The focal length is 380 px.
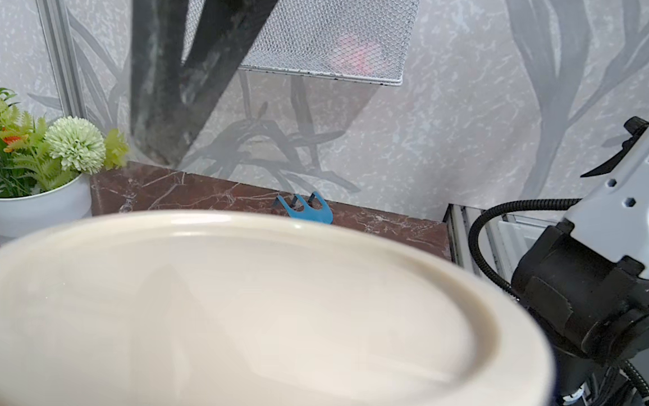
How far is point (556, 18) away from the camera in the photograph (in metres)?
0.578

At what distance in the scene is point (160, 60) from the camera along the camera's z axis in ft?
0.248

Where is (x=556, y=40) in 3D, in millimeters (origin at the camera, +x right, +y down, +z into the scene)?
(286, -192, 589)

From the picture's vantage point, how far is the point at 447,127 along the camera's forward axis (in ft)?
2.140

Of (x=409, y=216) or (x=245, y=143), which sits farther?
(x=245, y=143)

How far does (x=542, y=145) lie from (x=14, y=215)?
712mm

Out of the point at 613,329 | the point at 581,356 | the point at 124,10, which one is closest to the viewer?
the point at 613,329

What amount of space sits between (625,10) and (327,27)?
0.355 metres

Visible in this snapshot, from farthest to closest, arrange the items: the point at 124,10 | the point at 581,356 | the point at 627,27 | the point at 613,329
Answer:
the point at 124,10 > the point at 627,27 > the point at 581,356 > the point at 613,329

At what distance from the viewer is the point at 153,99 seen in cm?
7.6

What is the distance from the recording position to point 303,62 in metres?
0.526

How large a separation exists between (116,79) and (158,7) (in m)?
0.729

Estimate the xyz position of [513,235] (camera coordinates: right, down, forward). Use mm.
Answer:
(273, 51, 647)

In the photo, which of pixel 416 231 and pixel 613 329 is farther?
pixel 416 231

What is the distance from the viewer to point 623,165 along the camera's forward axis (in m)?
0.328

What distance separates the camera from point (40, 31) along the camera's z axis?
61.5cm

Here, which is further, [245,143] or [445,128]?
[245,143]

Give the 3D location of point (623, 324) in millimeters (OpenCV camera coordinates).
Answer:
(208, 85, 321)

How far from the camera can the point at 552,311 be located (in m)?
0.346

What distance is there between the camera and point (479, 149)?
662 millimetres

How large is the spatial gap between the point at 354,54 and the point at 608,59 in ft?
1.075

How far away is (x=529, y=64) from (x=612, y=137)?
0.156 m

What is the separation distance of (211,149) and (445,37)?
0.412 m
